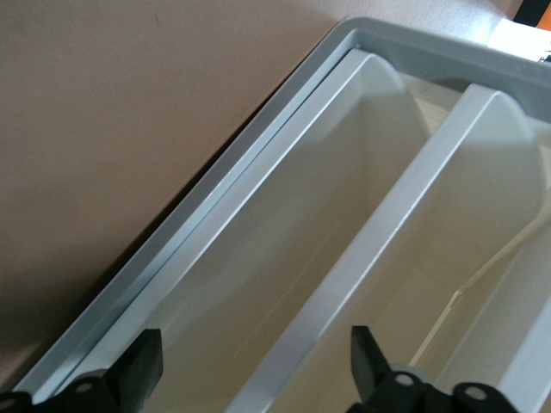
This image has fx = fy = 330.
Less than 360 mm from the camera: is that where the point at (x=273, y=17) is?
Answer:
Yes
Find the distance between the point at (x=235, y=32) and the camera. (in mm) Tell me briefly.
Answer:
The distance between the lens and the point at (x=235, y=32) is 139 mm.
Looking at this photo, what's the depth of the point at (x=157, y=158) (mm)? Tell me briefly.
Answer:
Relative to the camera, the point at (x=157, y=158) sits at a depth of 143 mm.
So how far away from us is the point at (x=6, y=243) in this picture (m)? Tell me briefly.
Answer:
From the viewpoint of this photo, the point at (x=6, y=243) is 0.115 m away.
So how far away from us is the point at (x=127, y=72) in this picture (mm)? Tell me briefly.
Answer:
The estimated depth of the point at (x=127, y=72) from the camera is 115 mm.
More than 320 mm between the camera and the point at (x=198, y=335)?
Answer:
No
